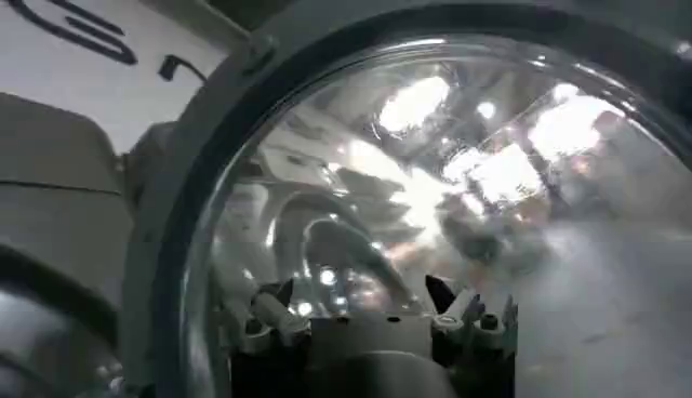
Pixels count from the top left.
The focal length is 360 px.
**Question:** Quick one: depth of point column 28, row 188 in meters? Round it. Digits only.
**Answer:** 0.39

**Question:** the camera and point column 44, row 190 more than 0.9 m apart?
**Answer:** no

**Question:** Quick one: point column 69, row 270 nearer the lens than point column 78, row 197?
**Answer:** yes

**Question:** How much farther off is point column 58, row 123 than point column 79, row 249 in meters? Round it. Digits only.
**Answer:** 0.08

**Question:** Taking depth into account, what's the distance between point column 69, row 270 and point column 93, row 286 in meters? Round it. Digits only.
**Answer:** 0.03

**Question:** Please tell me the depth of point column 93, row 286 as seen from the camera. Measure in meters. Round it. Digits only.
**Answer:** 0.37

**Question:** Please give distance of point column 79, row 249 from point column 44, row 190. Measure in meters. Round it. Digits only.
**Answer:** 0.08

